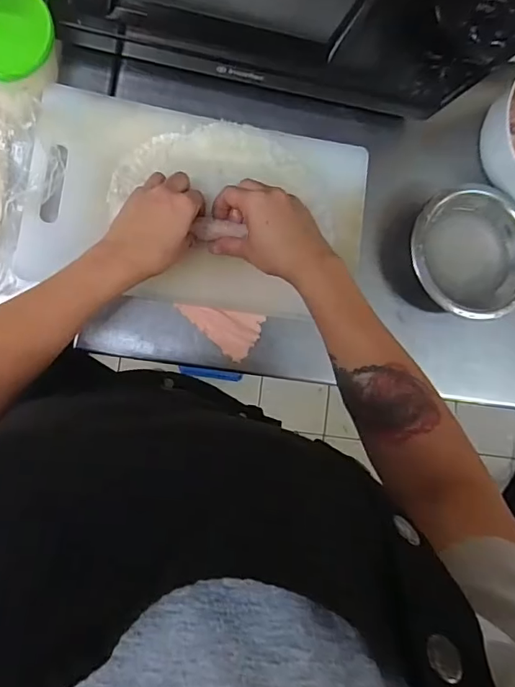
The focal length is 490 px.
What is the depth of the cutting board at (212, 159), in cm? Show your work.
Endpoints: (33, 164), (361, 223)
True span ≈ 36.8 cm
Span in pixels = sqrt((361 - 33)^2 + (223 - 164)^2) = 333 px
Depth = focal length * true span / span in pixels = 490 * 36.8 / 333 = 54.2 cm
